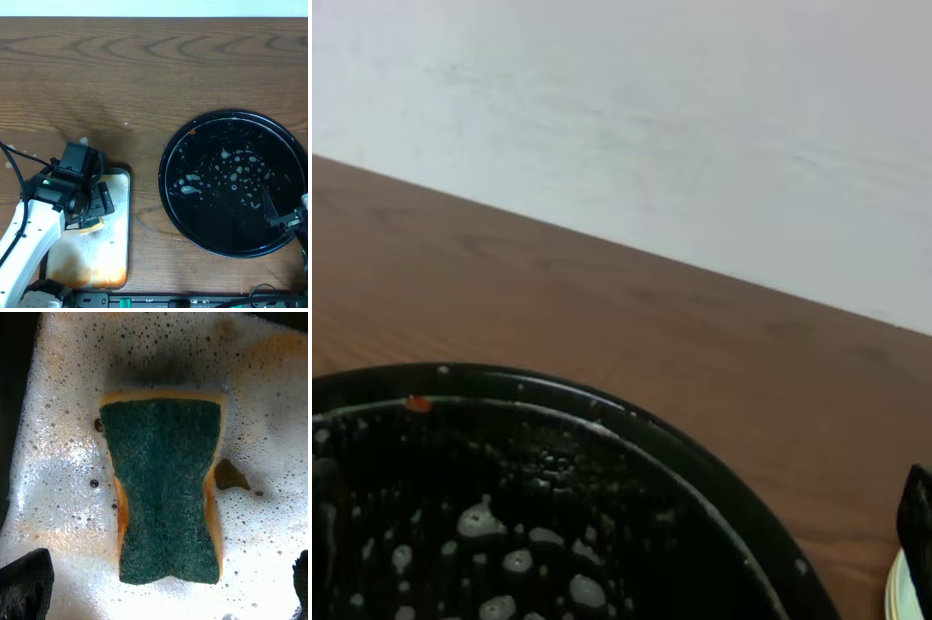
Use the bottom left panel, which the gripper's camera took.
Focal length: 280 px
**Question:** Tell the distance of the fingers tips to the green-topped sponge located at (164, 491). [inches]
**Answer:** 1.4

